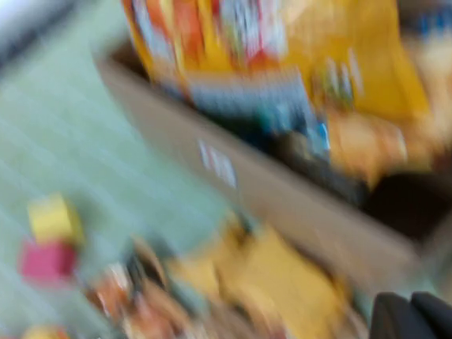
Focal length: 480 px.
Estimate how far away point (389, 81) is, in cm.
32.0
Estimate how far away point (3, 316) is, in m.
0.45
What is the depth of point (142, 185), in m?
0.49
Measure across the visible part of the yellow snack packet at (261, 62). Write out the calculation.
True size ~ 20.5 cm
Edges: (142, 62), (410, 62)
Size in the image = 410 - 142 = 268 px
